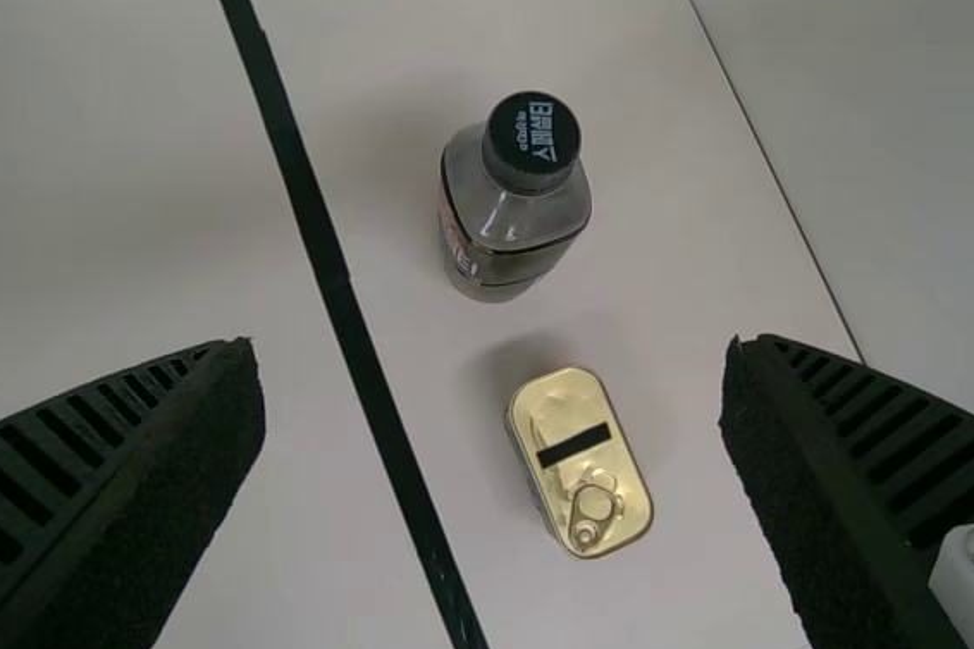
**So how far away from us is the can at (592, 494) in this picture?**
About 14.3in

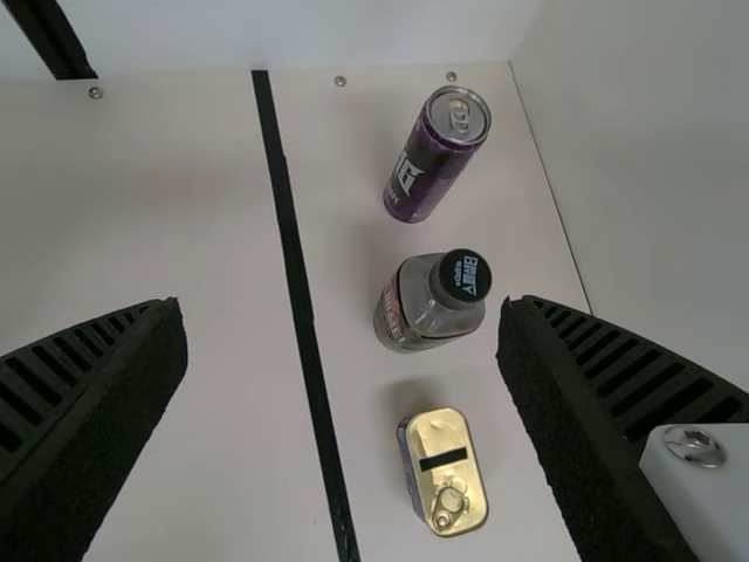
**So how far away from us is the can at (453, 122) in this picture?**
About 14.1in

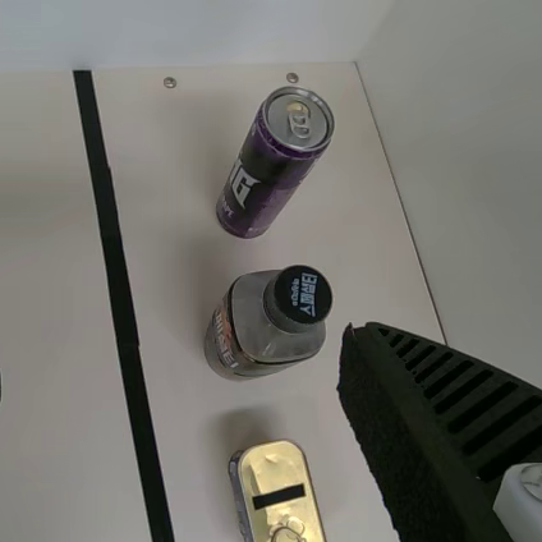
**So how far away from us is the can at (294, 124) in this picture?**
About 14.1in

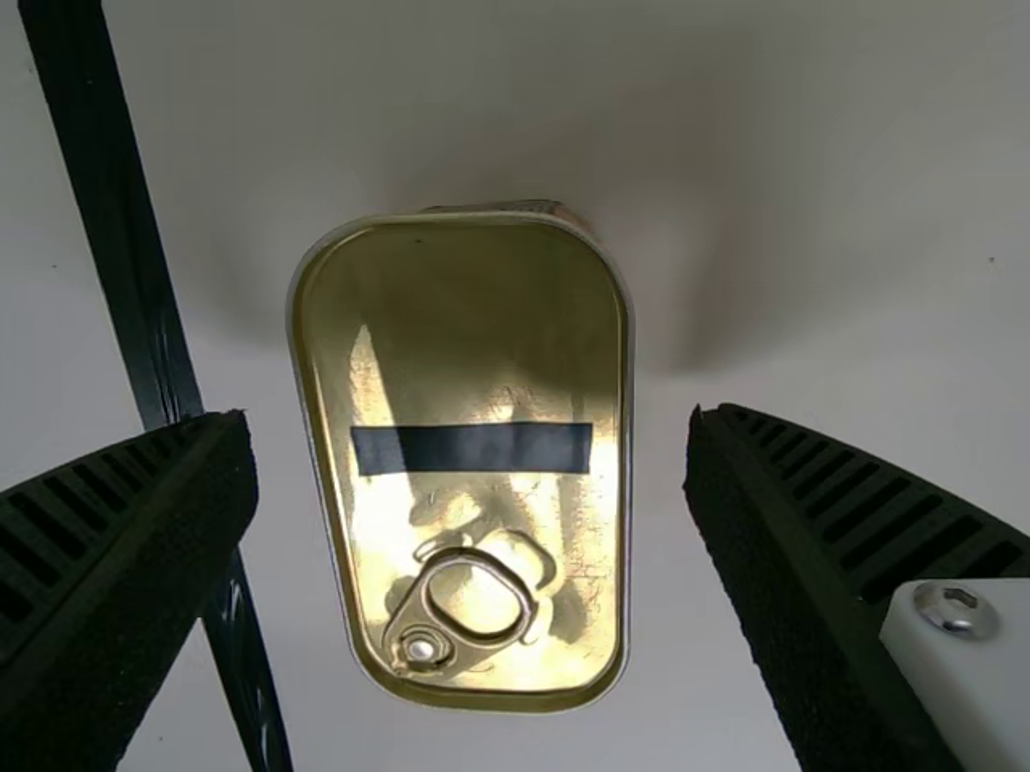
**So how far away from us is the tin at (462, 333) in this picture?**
About 4.1in

